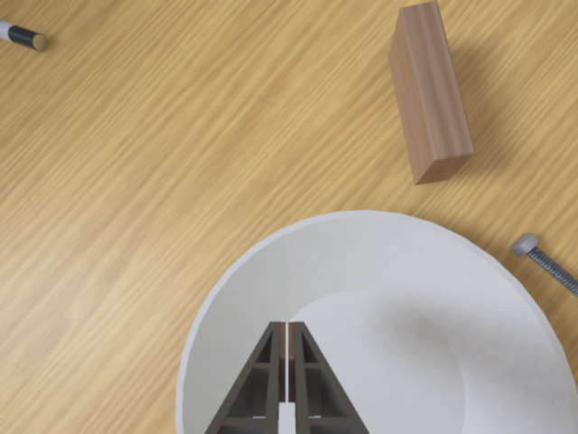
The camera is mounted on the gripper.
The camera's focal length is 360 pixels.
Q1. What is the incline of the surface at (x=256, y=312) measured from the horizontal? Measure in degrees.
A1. About 34 deg

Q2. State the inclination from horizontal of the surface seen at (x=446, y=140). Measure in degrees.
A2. About 0 deg

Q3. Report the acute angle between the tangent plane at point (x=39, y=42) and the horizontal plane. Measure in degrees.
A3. About 90 deg

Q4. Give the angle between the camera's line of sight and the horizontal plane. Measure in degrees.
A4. About 77 deg

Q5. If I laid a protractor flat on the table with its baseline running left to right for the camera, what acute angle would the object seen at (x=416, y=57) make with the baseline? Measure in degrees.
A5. About 82 deg

